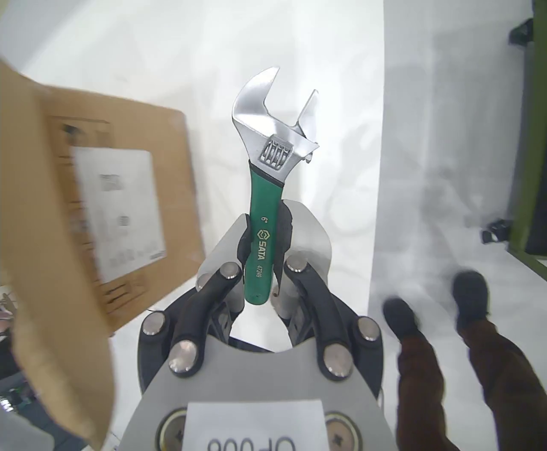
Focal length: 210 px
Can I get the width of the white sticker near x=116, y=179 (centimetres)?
It measures about 6.9 centimetres.

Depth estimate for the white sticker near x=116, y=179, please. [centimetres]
About 20.0 centimetres from the camera.

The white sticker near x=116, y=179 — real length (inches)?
Around 5.0 inches, longest side.

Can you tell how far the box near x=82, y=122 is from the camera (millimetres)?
That's 169 millimetres.

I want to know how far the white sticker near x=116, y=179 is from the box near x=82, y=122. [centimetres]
It comes to 5.5 centimetres.

